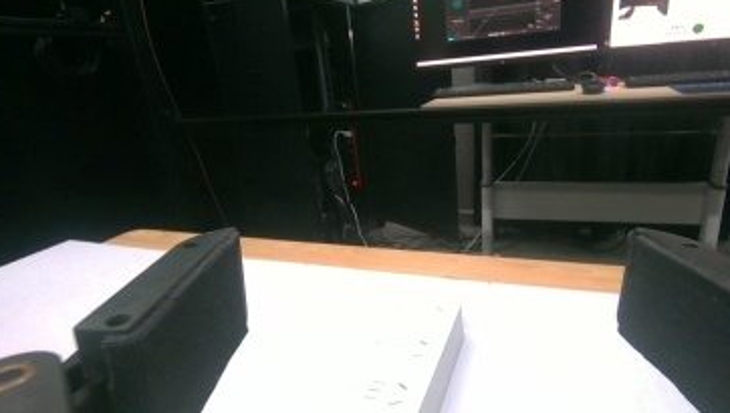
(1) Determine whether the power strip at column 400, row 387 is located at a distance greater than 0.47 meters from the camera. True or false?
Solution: False.
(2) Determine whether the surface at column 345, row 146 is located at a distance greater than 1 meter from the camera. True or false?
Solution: True.
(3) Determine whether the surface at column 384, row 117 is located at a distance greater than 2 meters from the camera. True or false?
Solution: False.
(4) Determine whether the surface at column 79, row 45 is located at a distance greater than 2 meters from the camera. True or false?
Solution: False.
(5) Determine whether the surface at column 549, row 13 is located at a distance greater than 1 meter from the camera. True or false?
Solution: True.
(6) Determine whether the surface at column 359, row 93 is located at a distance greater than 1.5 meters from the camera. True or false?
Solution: True.
